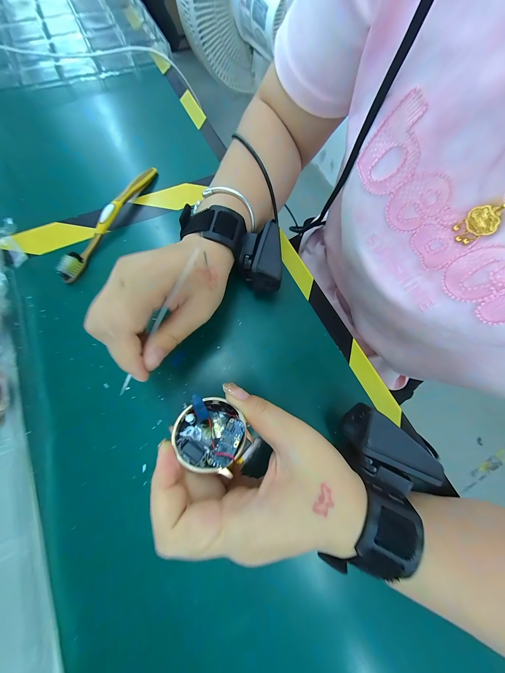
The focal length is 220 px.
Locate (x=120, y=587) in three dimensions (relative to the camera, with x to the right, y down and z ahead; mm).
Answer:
(-93, 176, 157)

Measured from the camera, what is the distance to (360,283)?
0.213 metres

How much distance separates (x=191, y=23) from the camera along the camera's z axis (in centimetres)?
45.3

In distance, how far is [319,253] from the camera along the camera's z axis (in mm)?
346

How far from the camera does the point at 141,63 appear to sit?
14.48 inches

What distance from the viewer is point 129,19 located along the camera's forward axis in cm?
44.0

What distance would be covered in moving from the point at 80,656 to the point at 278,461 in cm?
18.5

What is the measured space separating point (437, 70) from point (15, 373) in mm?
364

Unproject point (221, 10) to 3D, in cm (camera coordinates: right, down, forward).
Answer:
(-6.1, -64.9, 44.6)

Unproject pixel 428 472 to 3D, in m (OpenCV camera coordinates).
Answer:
(0.120, 0.093, 0.154)

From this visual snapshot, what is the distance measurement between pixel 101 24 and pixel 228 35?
0.249m

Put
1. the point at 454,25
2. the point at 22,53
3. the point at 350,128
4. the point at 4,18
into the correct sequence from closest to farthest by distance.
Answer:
the point at 454,25 → the point at 350,128 → the point at 22,53 → the point at 4,18

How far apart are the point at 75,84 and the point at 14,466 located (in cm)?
53.6

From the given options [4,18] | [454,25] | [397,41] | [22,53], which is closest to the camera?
[454,25]

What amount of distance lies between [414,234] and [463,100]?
66mm

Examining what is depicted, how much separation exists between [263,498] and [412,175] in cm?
20.8

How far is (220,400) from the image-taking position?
0.491ft

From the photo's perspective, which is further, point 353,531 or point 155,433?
point 155,433

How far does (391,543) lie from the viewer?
12.2 cm

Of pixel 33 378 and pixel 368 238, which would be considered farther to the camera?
pixel 33 378

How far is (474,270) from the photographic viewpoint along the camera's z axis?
0.454 ft

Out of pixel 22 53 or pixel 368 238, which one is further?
pixel 22 53

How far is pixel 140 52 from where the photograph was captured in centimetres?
35.5
